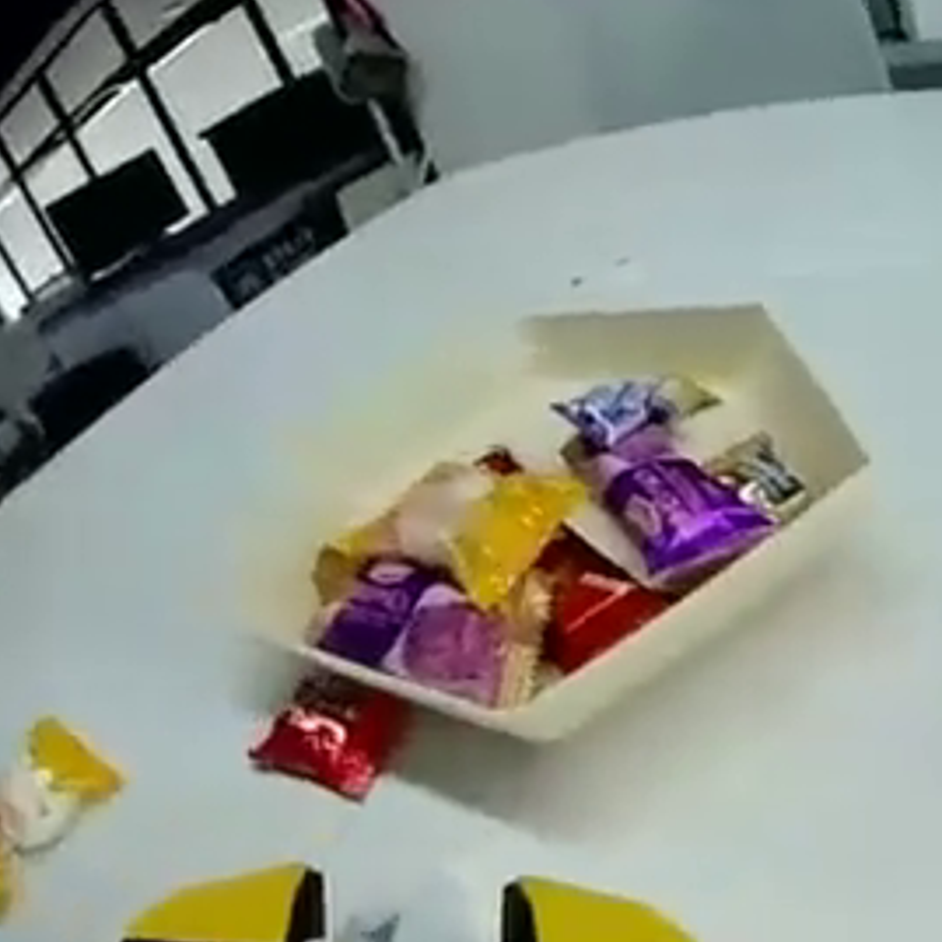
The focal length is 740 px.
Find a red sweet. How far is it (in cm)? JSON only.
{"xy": [341, 730], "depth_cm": 20.5}
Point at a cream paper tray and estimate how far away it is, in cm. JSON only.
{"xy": [481, 397], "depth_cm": 32.1}
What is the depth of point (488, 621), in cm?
19.0
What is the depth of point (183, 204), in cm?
272.2
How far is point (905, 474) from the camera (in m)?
0.198
